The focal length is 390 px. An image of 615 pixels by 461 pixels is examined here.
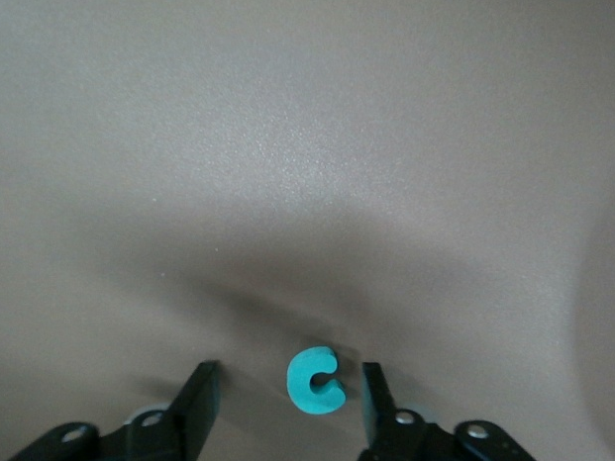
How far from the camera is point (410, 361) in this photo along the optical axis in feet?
0.52

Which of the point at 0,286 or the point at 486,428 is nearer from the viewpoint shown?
the point at 486,428

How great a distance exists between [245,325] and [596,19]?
184mm

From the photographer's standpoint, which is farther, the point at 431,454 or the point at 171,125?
the point at 171,125

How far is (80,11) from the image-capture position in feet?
0.47

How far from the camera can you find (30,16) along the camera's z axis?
14.3 centimetres

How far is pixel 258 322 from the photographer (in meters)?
0.15

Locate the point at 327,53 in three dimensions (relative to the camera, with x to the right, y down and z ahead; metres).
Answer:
(0.008, -0.068, 0.147)

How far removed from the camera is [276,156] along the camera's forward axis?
0.15m

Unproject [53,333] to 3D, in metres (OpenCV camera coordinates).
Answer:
(-0.100, 0.041, 0.151)

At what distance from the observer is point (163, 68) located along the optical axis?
14.5 centimetres

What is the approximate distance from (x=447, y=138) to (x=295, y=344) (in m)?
0.10

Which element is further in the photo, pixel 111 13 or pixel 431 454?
pixel 111 13

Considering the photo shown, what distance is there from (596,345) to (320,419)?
12.1 centimetres

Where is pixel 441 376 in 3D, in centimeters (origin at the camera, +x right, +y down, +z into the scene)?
(5.6, 6.1, 15.8)

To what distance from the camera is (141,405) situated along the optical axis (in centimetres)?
15.4

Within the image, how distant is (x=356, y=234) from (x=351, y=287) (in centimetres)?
2.1

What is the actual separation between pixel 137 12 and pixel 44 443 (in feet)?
0.47

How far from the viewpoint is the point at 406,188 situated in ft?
0.50

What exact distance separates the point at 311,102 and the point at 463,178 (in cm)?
6.7

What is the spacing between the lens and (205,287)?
152 millimetres
